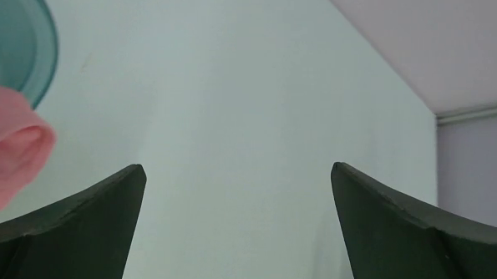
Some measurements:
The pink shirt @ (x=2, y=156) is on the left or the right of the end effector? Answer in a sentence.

The answer is left.

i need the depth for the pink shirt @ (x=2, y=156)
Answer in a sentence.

The pink shirt @ (x=2, y=156) sits about 19 cm away.

